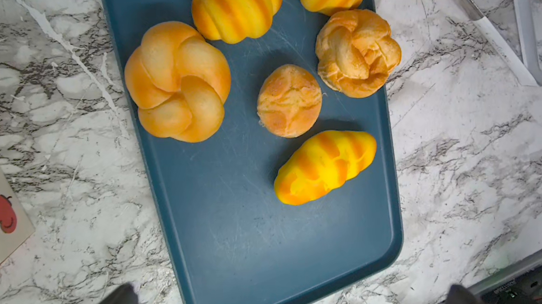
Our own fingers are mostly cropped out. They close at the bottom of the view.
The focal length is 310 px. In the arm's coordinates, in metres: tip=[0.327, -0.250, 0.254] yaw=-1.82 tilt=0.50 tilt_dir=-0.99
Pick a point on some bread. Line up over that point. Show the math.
Bread: at (177, 71)
Where the gripper would land: (204, 153)
Offset right in the image: about -0.023 m
Offset up in the image: about 0.073 m
Image right, in the arm's axes = (cos(yaw), sin(yaw)) = (cos(-1.82), sin(-1.82)) = (-0.247, -0.969)
Image up, in the arm's axes = (-sin(yaw), cos(yaw)) = (0.969, -0.247)
Move = offset right * image right + offset up * image up = -0.023 * (-0.247, -0.969) + 0.073 * (0.969, -0.247) = (0.076, 0.004) m
Target = tip + move = (0.327, -0.250) + (0.076, 0.004) = (0.403, -0.246) m
Distance to move = sqrt(0.076^2 + 0.004^2) = 0.076 m
Already lined up (within 0.02 m)? 0.076 >= 0.02, so no
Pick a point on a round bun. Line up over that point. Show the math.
Round bun: at (357, 50)
Where the gripper would land: (204, 153)
Offset right in the image: about 0.143 m
Offset up in the image: about 0.093 m
Image right, in the arm's axes = (cos(yaw), sin(yaw)) = (cos(-1.82), sin(-1.82)) = (-0.247, -0.969)
Image up, in the arm's axes = (-sin(yaw), cos(yaw)) = (0.969, -0.247)
Move = offset right * image right + offset up * image up = 0.143 * (-0.247, -0.969) + 0.093 * (0.969, -0.247) = (0.055, -0.162) m
Target = tip + move = (0.327, -0.250) + (0.055, -0.162) = (0.382, -0.412) m
Distance to move = sqrt(0.055^2 + (-0.162)^2) = 0.171 m
Already lined up (within 0.02 m)? 0.171 >= 0.02, so no
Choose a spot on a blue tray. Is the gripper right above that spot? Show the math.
Blue tray: at (261, 255)
Where the gripper would land: (204, 153)
Offset right in the image: about 0.059 m
Offset up in the image: about -0.114 m
Image right, in the arm's axes = (cos(yaw), sin(yaw)) = (cos(-1.82), sin(-1.82)) = (-0.247, -0.969)
Image up, in the arm's axes = (-sin(yaw), cos(yaw)) = (0.969, -0.247)
Move = offset right * image right + offset up * image up = 0.059 * (-0.247, -0.969) + (-0.114) * (0.969, -0.247) = (-0.125, -0.029) m
Target = tip + move = (0.327, -0.250) + (-0.125, -0.029) = (0.202, -0.279) m
Distance to move = sqrt((-0.125)^2 + (-0.029)^2) = 0.128 m
Lined up (within 0.02 m)? 0.128 >= 0.02, so no
